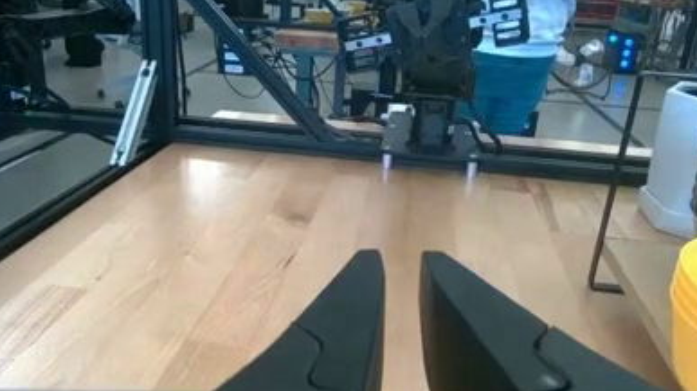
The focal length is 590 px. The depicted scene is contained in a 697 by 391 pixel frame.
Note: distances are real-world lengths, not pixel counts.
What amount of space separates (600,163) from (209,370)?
0.575 metres

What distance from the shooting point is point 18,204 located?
57.3 cm

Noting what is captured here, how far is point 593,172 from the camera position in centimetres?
72.0

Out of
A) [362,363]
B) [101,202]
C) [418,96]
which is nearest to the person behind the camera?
[362,363]

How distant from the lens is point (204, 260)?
0.478 m

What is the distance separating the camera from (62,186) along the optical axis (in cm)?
62.7

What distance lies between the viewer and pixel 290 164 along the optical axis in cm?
72.0

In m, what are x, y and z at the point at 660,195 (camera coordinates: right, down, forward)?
(0.319, 0.000, 0.599)

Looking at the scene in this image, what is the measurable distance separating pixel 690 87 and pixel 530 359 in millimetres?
636

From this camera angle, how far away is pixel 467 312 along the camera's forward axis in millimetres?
79

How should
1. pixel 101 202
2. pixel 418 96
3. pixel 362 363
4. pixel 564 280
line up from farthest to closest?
pixel 418 96
pixel 101 202
pixel 564 280
pixel 362 363

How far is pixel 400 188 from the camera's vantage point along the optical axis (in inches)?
25.95

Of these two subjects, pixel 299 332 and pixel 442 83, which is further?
pixel 442 83

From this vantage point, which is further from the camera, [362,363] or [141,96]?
[141,96]

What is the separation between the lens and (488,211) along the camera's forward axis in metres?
0.607

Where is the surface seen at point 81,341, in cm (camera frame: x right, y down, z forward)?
(-17.0, 9.3, 37.0)

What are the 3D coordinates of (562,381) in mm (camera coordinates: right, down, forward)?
(22, 19, 61)

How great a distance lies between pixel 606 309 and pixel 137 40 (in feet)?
2.103

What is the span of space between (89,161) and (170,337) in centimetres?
40.8

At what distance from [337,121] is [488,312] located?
75.2 centimetres

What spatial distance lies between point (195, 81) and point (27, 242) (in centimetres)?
39.1

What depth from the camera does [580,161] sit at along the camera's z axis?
2.425 ft

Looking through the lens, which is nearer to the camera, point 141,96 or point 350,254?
point 350,254
